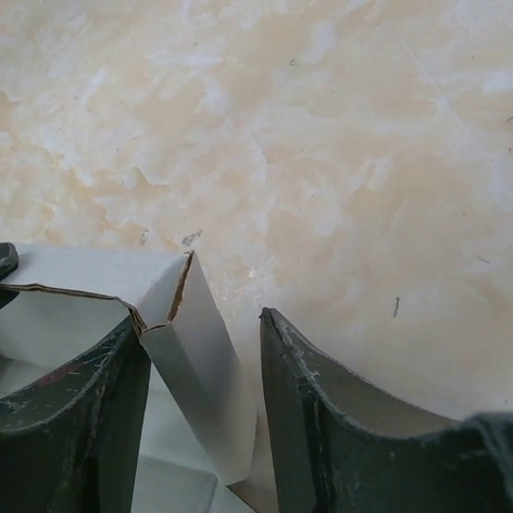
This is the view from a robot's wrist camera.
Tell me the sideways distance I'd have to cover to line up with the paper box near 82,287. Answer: 0.03 metres left
